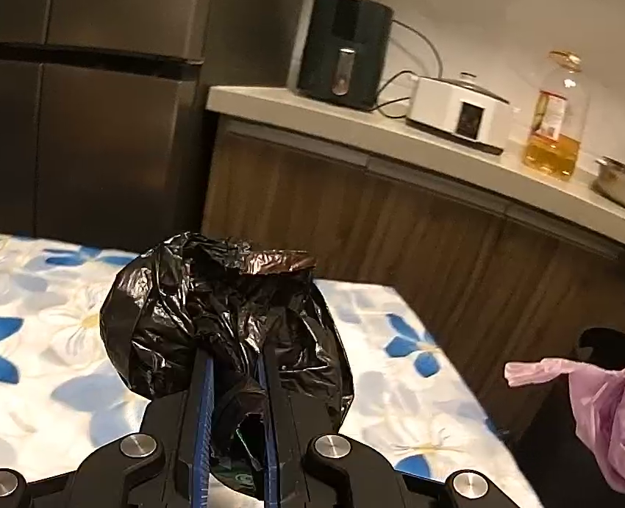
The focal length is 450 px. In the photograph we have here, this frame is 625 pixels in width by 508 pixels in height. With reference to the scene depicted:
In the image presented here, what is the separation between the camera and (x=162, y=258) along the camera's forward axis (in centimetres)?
13.1

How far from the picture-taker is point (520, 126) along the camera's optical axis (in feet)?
4.078

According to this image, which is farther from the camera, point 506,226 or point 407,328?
point 506,226

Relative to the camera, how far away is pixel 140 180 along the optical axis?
82.8 centimetres

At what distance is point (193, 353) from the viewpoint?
117 millimetres

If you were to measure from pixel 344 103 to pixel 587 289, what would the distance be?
723 millimetres

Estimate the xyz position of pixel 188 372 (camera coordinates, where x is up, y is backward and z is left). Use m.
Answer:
(-0.032, -0.116, 0.033)

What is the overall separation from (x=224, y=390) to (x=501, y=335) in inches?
36.21

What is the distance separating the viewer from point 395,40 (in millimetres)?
1237

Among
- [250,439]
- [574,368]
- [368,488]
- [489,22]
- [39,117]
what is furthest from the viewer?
[489,22]

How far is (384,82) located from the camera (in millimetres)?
1236

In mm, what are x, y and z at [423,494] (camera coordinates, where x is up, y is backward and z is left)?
(-45, -74, -22)

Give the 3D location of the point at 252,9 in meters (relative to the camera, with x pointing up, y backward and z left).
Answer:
(0.563, -0.920, 0.119)

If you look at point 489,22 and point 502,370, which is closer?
point 502,370

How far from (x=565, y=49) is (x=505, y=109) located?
0.438 meters

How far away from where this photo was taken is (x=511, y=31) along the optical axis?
1.158 meters

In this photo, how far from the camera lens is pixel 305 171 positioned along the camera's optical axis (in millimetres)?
886

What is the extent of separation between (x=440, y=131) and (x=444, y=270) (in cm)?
35.7

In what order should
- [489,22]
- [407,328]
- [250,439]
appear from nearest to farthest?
1. [250,439]
2. [407,328]
3. [489,22]

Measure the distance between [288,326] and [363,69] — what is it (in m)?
1.077

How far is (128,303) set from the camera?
0.120m

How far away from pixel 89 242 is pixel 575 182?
1.263 meters

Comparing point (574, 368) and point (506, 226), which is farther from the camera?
point (506, 226)
